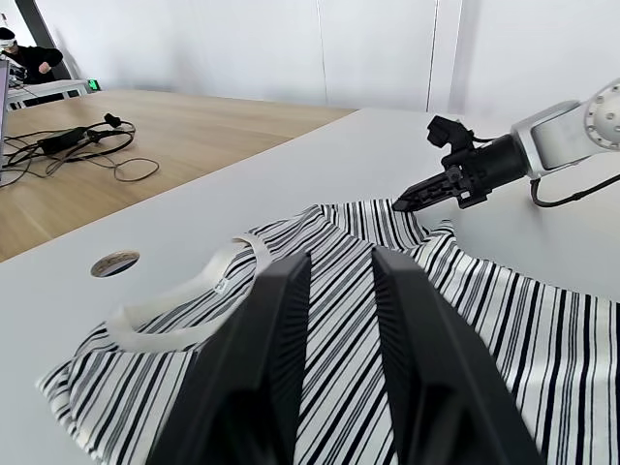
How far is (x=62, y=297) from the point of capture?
1.003 ft

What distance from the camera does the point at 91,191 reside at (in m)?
0.512

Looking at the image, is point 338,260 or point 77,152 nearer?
point 338,260

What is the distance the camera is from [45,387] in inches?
8.78

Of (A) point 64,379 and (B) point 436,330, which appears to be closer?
(B) point 436,330

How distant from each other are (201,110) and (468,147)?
3.283ft

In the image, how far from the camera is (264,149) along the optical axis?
651 mm

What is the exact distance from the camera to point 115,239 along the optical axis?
38.0 centimetres

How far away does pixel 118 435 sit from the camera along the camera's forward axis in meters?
0.188

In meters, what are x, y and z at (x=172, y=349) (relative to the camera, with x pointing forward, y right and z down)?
(0.235, -0.119, 0.081)

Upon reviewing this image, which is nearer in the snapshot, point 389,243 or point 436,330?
point 436,330

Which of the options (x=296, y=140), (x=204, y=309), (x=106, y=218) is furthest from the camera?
(x=296, y=140)

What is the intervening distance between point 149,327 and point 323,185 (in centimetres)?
32.1

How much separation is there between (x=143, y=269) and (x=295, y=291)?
323 millimetres

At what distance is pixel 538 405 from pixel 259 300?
0.219 m

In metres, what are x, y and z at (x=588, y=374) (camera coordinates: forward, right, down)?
(0.201, 0.185, 0.087)

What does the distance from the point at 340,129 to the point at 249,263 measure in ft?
1.649

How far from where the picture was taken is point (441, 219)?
367 mm

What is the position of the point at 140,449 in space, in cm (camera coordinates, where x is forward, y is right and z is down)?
(18.2, -11.3, 12.5)

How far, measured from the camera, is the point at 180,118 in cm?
93.5

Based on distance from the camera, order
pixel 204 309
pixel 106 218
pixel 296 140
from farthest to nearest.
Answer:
pixel 296 140
pixel 106 218
pixel 204 309

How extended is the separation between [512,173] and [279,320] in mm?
317

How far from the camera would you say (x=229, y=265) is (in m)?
0.312
